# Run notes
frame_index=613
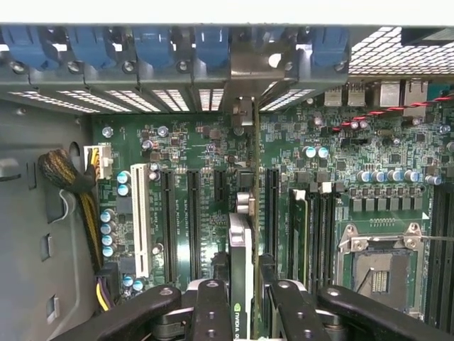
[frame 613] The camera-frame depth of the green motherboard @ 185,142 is 0.217 m.
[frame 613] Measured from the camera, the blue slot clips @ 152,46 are 0.092 m away.
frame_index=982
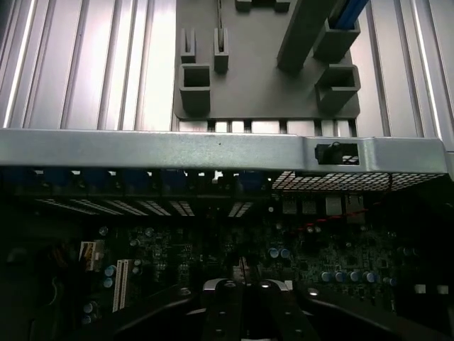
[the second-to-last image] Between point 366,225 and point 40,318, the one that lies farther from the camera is point 366,225.
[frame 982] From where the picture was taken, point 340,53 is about 0.326 m away.
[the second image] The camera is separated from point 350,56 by 0.336 m.
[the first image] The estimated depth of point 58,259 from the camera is 0.173 m.
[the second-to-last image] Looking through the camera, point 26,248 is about 0.143 m away.
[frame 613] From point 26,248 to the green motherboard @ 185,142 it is 0.121 m.
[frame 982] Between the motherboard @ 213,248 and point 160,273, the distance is 0.052 m.
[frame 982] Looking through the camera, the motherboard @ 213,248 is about 0.255 m away.
